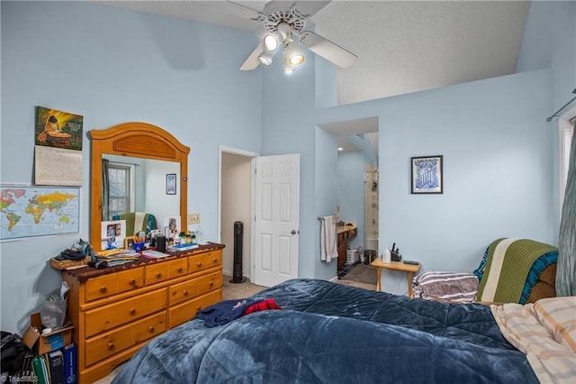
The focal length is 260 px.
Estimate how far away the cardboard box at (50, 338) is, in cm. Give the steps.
Edge pixels: (27, 327), (71, 343)
Real size ≈ 33.7 cm
Size in the image = sqrt((71 - 27)^2 + (343 - 327)^2) = 47 px
Distance = focal length * real size / size in the image = 260 * 33.7 / 47 = 186.4 cm
